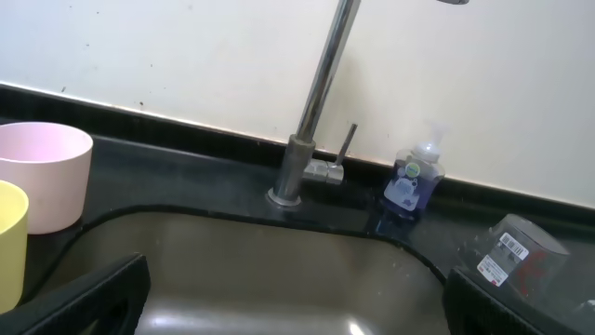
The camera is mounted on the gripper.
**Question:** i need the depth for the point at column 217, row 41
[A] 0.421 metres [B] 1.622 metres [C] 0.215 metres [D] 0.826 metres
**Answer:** [A]

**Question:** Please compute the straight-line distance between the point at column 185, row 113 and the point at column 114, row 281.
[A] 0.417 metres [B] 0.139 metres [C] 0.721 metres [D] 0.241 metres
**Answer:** [A]

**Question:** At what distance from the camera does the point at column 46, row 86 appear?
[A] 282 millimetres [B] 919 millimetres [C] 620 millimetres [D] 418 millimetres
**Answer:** [D]

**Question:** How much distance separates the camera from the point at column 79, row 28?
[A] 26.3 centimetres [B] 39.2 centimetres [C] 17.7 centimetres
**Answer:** [B]

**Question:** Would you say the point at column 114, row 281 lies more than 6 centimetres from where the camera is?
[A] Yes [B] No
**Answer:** [A]

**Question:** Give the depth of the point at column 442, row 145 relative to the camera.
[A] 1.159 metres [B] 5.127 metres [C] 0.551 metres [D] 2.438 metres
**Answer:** [C]

